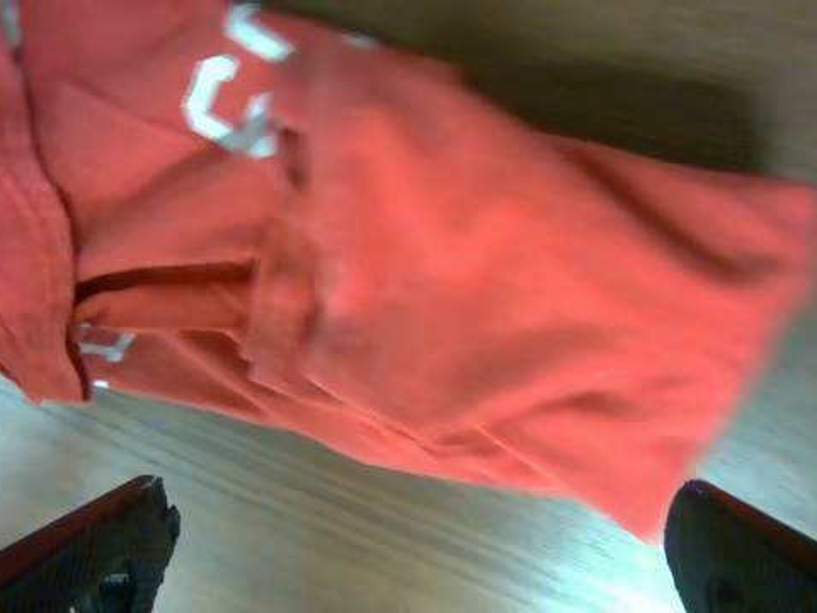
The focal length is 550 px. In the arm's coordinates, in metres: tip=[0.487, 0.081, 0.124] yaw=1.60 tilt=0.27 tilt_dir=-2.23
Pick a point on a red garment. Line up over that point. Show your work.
Red garment: at (445, 288)
Spot straight below the gripper: (476, 350)
Gap right in the image ≈ -0.010 m
Gap up in the image ≈ 0.019 m
Image right, in the arm's axes = (cos(yaw), sin(yaw)) = (cos(1.60), sin(1.60)) = (-0.029, 1.000)
Image up, in the arm's axes = (-sin(yaw), cos(yaw)) = (-1.000, -0.029)
Move = gap right × image right + gap up × image up = -0.010 × (-0.029, 1.000) + 0.019 × (-1.000, -0.029) = (-0.019, -0.011) m
Target = tip + move = (0.487, 0.081) + (-0.019, -0.011) = (0.468, 0.070) m
Length of the move = √((-0.019)² + (-0.011)²) = 0.022 m
Lined up already (within 0.02 m)? 0.022 ≥ 0.02, so no
